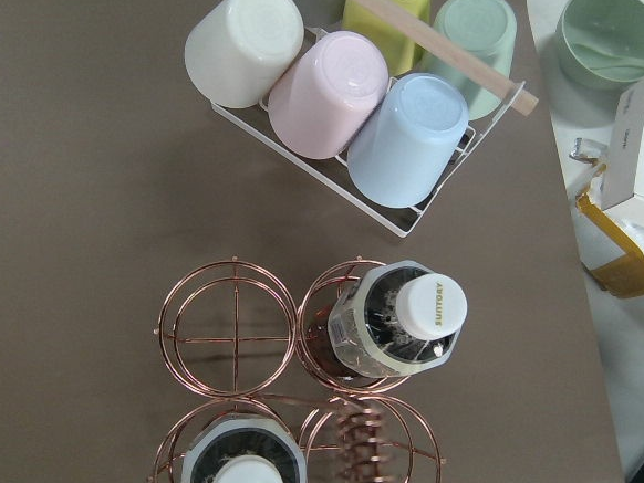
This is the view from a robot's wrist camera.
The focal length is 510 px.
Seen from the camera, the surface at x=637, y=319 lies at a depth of 580 millimetres.
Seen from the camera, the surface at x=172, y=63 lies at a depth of 512 millimetres.
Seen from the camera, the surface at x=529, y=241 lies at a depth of 498 millimetres.
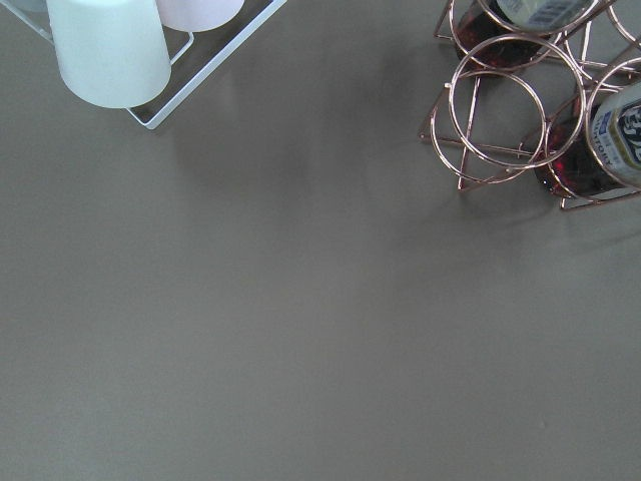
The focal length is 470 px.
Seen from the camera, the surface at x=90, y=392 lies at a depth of 418 millimetres.
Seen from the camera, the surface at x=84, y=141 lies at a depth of 428 millimetres.
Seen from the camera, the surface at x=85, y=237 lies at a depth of 424 millimetres.
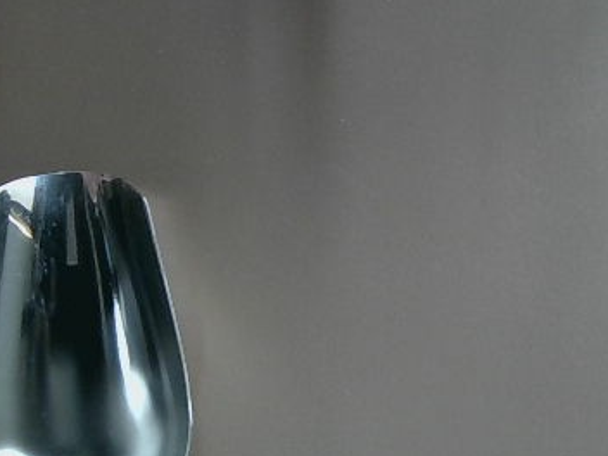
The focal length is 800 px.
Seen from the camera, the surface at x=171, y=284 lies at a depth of 334 millimetres.
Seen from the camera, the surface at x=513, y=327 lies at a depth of 336 millimetres.
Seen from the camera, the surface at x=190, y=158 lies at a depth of 333 millimetres.
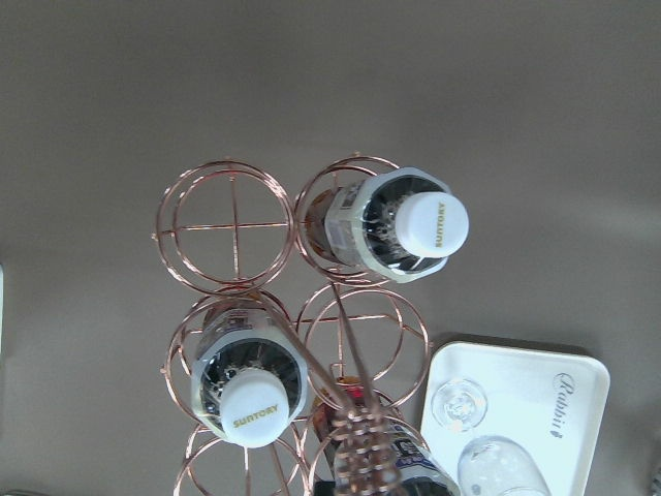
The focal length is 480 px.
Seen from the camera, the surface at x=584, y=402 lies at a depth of 618 millimetres.
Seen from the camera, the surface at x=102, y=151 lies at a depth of 548 millimetres.
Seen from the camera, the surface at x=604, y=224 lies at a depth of 587 millimetres.
